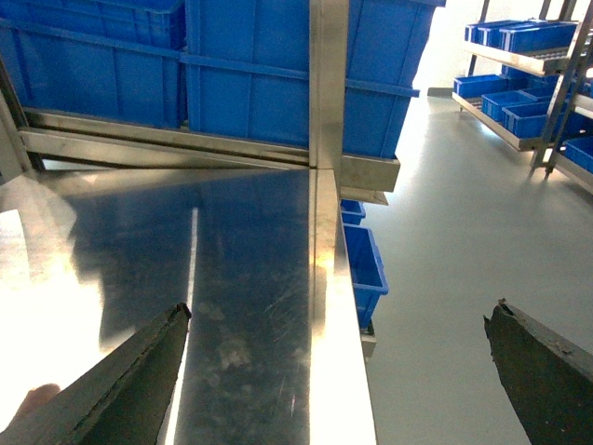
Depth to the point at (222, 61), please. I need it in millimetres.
Looks like 733 mm.
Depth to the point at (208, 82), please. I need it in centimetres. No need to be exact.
Estimated at 76 cm.
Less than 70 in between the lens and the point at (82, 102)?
Yep
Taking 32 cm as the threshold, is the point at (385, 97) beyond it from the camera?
Yep
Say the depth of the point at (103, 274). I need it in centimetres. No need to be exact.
It's about 46 cm away.
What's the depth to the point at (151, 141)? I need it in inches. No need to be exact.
That's 31 in.
